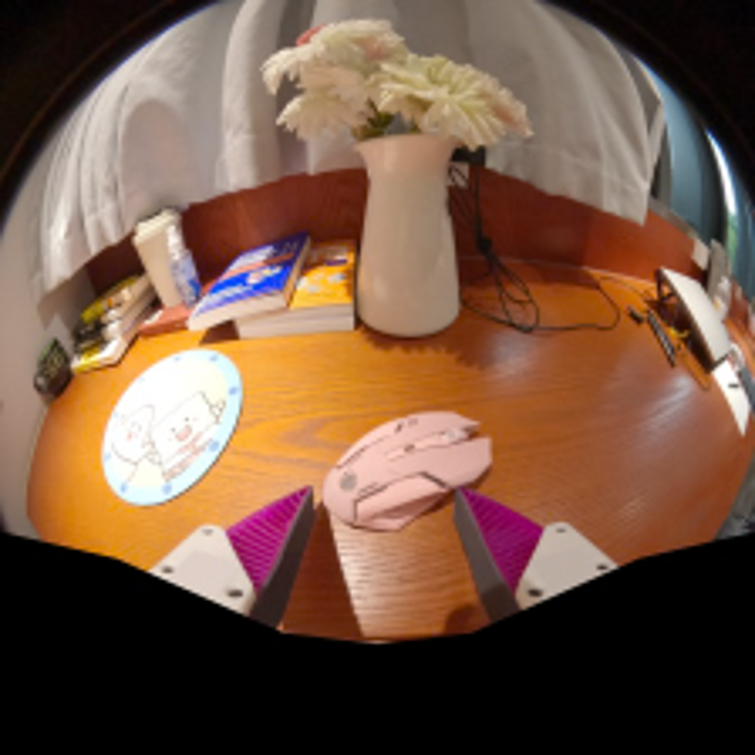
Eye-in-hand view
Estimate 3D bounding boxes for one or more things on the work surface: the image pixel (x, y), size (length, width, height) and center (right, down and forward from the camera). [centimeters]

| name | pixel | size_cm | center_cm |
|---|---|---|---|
| pink computer mouse | [399, 470] | [11.9, 6.1, 4.0] | [2.2, 6.5, 19.6] |

